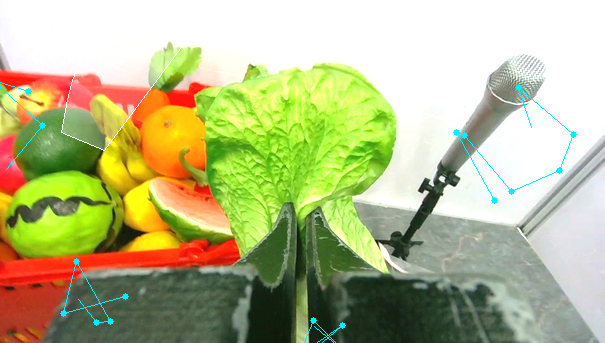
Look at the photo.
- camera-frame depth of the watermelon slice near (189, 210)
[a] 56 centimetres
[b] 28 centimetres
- b
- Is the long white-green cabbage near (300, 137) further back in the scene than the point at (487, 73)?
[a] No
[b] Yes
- a
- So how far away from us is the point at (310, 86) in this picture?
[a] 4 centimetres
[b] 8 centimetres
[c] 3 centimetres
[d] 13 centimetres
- d
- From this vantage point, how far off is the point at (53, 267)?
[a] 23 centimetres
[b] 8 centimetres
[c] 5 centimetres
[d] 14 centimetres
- a
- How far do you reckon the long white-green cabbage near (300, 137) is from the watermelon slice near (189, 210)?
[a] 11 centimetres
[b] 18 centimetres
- b
